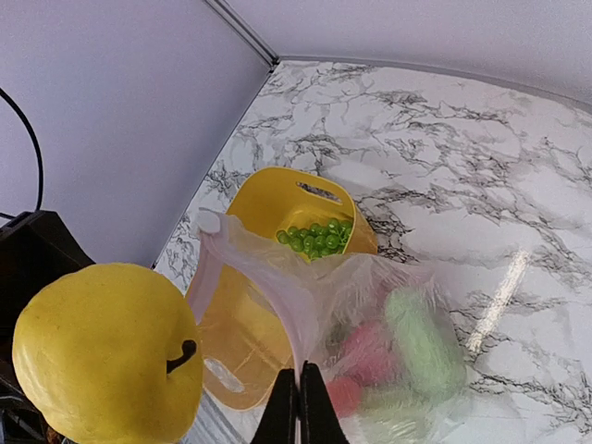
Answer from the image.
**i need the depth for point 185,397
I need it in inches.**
approximately 3.7 inches

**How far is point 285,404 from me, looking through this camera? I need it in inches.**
approximately 2.8 inches

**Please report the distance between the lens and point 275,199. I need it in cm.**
approximately 50.8 centimeters

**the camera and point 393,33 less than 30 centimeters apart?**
no

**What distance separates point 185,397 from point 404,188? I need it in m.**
approximately 0.420 meters

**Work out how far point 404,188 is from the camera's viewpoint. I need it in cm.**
approximately 44.5 centimeters

